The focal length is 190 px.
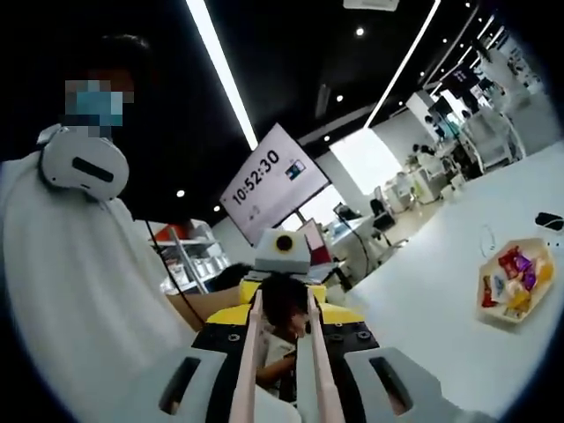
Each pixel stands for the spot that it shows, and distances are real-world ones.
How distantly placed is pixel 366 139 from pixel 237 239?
4.786 m

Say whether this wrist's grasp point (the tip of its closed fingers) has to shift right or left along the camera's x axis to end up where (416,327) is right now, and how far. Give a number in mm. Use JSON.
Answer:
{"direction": "right", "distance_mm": 276}

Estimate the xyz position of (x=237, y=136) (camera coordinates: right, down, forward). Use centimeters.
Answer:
(-86.2, -149.7, 306.6)

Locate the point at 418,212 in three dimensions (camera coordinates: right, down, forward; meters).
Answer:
(2.810, -0.128, 3.226)

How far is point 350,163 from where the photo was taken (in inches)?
195.05

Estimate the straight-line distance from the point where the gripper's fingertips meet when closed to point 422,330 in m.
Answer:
0.353

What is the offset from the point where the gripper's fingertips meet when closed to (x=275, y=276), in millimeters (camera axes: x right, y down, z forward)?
(-25, 24, 122)

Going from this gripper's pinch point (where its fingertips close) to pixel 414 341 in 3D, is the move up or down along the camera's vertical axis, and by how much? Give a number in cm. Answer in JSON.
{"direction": "down", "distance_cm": 19.3}

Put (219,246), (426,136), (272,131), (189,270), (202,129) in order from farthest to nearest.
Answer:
(426,136) → (219,246) → (202,129) → (189,270) → (272,131)

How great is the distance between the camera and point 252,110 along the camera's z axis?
2733mm

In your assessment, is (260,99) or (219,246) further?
(219,246)

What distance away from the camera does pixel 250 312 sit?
9.3 cm

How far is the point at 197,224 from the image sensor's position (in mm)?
3413

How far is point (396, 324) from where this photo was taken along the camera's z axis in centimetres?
34.0

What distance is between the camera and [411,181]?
330.7 centimetres

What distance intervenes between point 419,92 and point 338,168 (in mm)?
3990

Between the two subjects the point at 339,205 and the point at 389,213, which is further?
the point at 339,205

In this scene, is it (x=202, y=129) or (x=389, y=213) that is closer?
(x=389, y=213)

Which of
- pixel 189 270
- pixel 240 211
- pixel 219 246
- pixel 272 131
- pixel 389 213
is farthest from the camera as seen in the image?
pixel 219 246

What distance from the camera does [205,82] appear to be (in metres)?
1.716

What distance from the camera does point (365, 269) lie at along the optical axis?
247.5 centimetres

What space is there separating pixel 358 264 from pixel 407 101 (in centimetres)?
568.4

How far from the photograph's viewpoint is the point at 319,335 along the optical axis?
0.072 m

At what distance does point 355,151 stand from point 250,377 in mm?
5728

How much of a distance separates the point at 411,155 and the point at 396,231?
174.3 centimetres

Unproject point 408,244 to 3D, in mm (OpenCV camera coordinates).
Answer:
(553, 115, 702)

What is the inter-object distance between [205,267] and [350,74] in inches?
171.55
